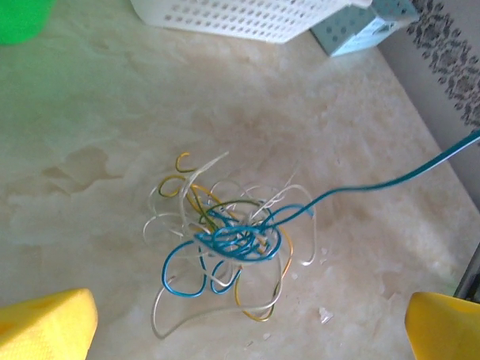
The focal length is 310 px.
Would the light blue plastic basket at (354, 28) have to shift to the right or to the left to be centred horizontally in the shot? left
State which side of the image the green basket at (24, 17) should be moved toward to align with the gripper. right
Comparing the gripper with the white basket at (275, 21), is the gripper the one farther to the right? no
do the fingertips undershoot the white basket at (275, 21) when the gripper goes 140 mm forward? yes
What is the depth of the green basket at (24, 17) relative to the light blue plastic basket at (354, 28), as seen from the camera: closer or farther? closer
